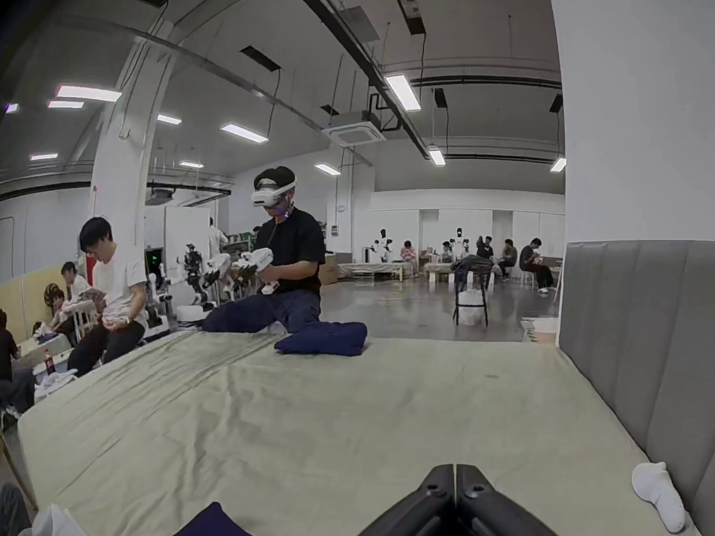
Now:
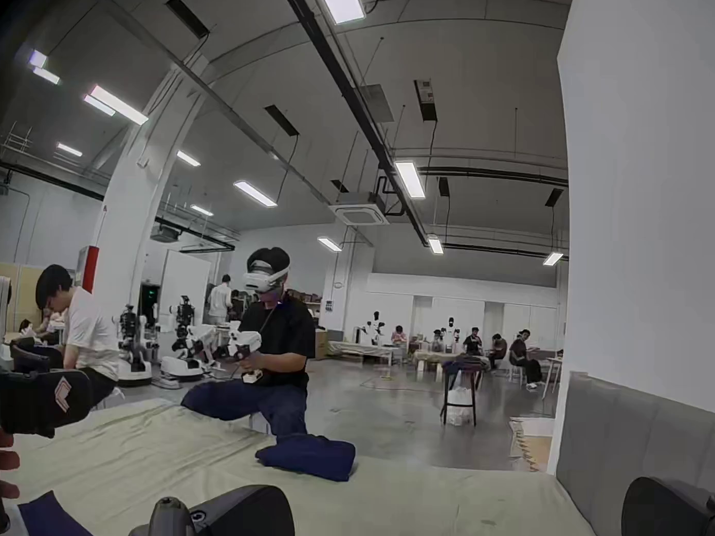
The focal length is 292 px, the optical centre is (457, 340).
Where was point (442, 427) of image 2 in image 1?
[455, 328]
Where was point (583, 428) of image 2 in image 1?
[579, 291]
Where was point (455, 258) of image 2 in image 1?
[458, 169]
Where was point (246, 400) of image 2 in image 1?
[263, 311]
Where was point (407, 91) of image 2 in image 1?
[390, 8]
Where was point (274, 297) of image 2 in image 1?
[282, 210]
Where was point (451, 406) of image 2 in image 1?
[462, 307]
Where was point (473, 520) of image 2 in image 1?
[476, 376]
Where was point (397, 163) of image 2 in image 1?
[388, 78]
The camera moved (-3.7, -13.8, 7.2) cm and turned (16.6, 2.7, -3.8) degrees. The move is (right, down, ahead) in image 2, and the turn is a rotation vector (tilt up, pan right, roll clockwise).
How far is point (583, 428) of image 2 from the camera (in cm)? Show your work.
In image 1: (579, 291)
Lens distortion: too large to triangulate
Depth ≈ 77.5 cm
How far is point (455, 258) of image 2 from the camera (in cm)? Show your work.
In image 1: (458, 169)
Lens distortion: too large to triangulate
Depth ≈ 816.5 cm
